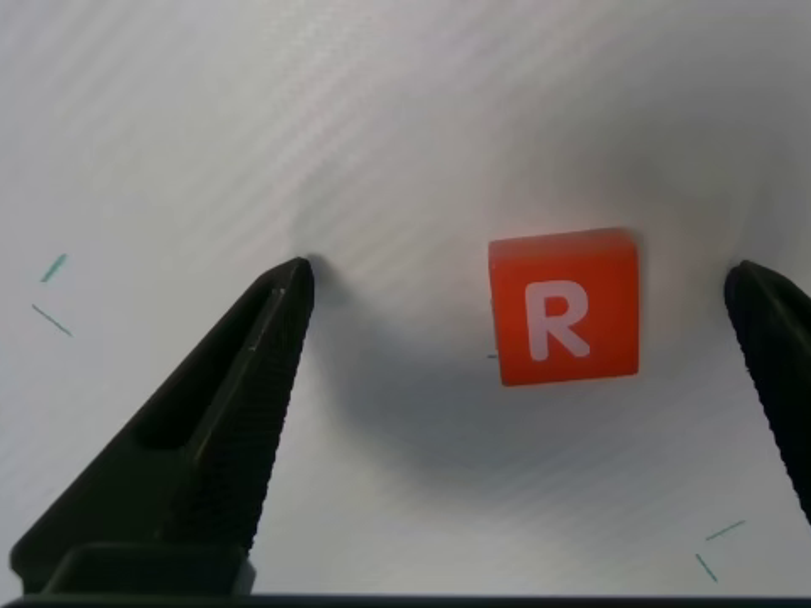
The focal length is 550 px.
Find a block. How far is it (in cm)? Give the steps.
Position in the image: (561, 276)
Edges: (560, 233), (574, 379)
Size in the image = √((574 - 560)² + (379 - 233)²) = 147 px
Real size ≈ 3.1 cm
Distance = focal length × real size / size in the image = 550 × 3.1 / 147 = 11.6 cm
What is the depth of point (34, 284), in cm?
12.8
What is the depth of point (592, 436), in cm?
13.9
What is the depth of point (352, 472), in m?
0.145
